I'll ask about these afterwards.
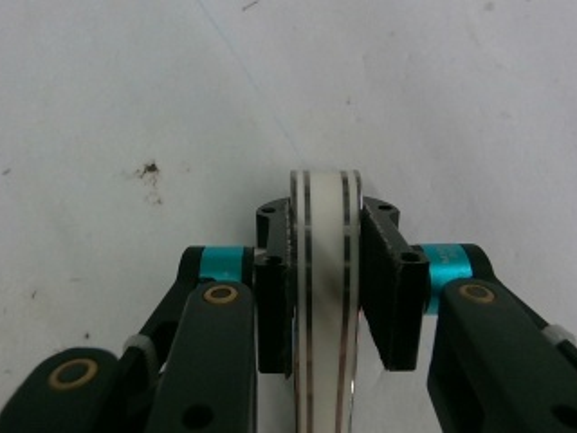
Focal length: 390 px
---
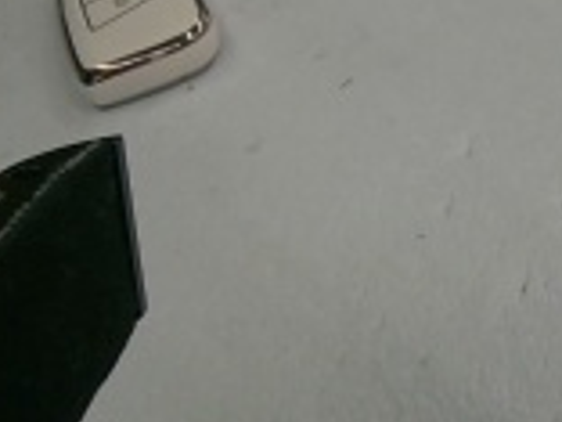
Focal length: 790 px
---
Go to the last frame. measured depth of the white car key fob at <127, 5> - 9.0 inches
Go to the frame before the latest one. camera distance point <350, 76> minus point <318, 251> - 1.4 inches
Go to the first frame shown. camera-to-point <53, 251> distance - 4.5 inches
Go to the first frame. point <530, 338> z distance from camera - 2.3 inches
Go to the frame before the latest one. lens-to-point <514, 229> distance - 4.4 inches
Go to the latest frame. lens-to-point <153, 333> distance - 7.1 inches
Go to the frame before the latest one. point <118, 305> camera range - 4.5 inches
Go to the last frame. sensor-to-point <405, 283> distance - 7.0 inches
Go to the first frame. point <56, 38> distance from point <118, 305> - 3.3 inches
